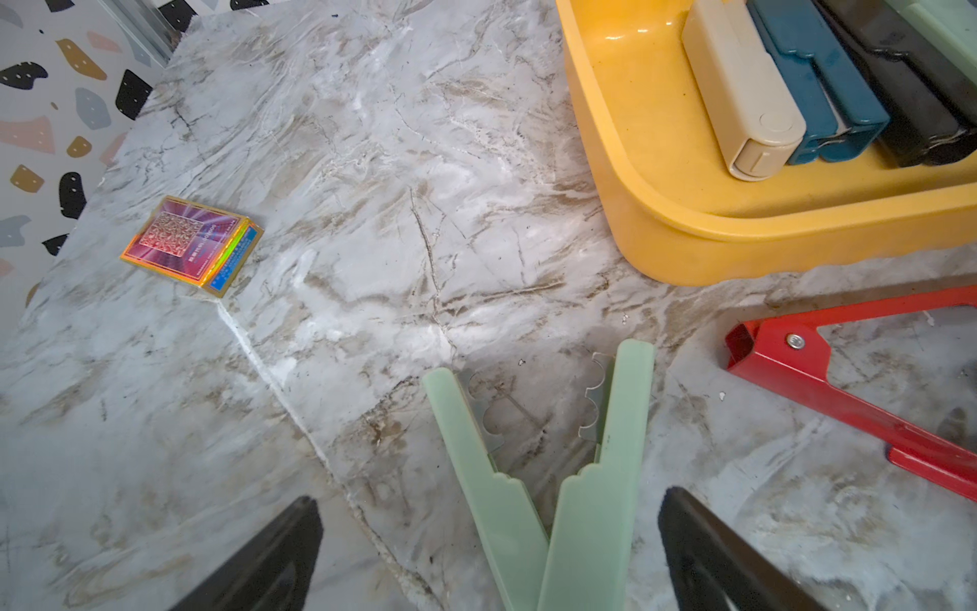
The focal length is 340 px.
> State whether the small purple card box at (190, 243) lies to the right or left of the yellow storage box at (660, 212) as seen in the image. Answer in JSON.
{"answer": "left"}
> does moving the yellow storage box at (660, 212) to the small purple card box at (190, 243) mean bringing it closer to the camera or farther from the camera? Answer in JSON.
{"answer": "farther"}
